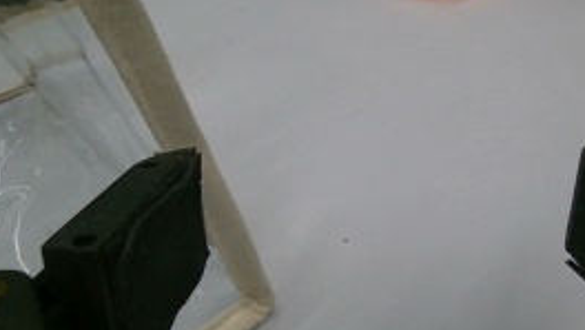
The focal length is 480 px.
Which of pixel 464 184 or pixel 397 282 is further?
pixel 464 184

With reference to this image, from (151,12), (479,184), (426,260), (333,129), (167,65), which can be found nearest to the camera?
(167,65)

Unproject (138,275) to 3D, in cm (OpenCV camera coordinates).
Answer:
(-2.3, 1.7, 7.6)

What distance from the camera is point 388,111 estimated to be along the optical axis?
23.1 cm

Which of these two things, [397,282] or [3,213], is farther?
[3,213]

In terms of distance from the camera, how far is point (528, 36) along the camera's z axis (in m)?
0.259

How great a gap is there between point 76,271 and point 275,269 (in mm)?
110

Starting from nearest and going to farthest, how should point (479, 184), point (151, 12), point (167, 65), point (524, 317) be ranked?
1. point (167, 65)
2. point (524, 317)
3. point (479, 184)
4. point (151, 12)

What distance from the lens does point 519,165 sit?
0.188m

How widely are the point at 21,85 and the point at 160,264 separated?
11.05 inches

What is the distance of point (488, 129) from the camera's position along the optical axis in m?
0.208

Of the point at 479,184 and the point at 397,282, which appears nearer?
the point at 397,282

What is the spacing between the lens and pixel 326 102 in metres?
0.247

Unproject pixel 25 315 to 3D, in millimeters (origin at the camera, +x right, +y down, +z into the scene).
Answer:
(-34, 19, 66)

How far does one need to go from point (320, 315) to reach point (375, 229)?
40 mm

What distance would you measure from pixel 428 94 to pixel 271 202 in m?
0.099

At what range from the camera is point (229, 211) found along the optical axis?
0.459ft

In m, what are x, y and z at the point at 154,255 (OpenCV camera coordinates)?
(-0.022, 0.015, 0.081)

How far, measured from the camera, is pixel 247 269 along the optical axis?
5.94 inches

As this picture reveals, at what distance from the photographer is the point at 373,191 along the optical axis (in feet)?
0.637

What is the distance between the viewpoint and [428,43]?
0.273 m

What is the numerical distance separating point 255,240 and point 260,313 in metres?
0.035

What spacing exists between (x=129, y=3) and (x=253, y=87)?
17.0 centimetres
